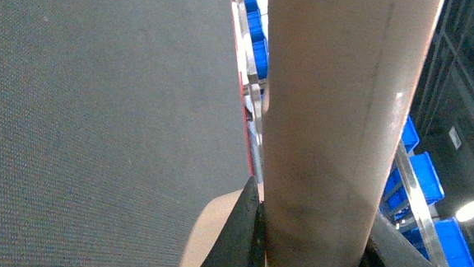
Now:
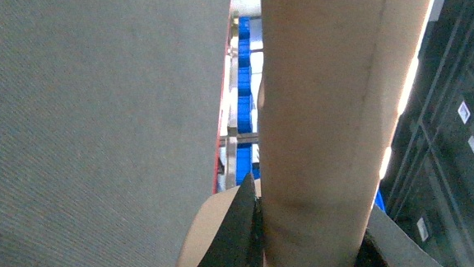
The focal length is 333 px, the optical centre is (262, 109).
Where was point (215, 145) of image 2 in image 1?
[240, 107]
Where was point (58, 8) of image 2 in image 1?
[77, 38]
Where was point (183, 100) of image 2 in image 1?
[203, 77]
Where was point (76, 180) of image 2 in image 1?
[134, 182]
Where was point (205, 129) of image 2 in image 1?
[228, 96]
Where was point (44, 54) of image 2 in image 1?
[79, 86]
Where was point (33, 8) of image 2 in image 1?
[58, 47]
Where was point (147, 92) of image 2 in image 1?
[170, 83]
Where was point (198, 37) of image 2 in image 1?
[203, 7]
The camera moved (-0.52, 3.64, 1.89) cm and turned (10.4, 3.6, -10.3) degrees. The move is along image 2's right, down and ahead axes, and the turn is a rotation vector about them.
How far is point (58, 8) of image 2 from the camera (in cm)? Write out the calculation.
Same point in image 1: (77, 38)
Lens distortion: small
Without the rotation = (77, 38) rotated by (-10.4, -3.6, 10.3) degrees = (66, 64)
Shift in y = 64 - 8 = 56 px
Pixels from centre = 64 - 109 = -45 px
Depth = (focal length * move down - pixels from centre * move ahead) / shift = (333 * 3.64 - (-45) * 1.89) / 56 = (1212.12 - (-85.05)) / 56 = 1297.17 / 56 = 23.2 cm
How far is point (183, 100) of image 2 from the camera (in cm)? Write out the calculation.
Same point in image 1: (203, 77)
Lens distortion: small
Without the rotation = (203, 77) rotated by (-10.4, -3.6, 10.3) degrees = (183, 125)
Shift in y = 125 - 100 = 25 px
Pixels from centre = 125 - 109 = 16 px
Depth = (focal length * move down - pixels from centre * move ahead) / shift = (333 * 3.64 - 16 * 1.89) / 25 = (1212.12 - 30.24) / 25 = 1181.88 / 25 = 47.3 cm
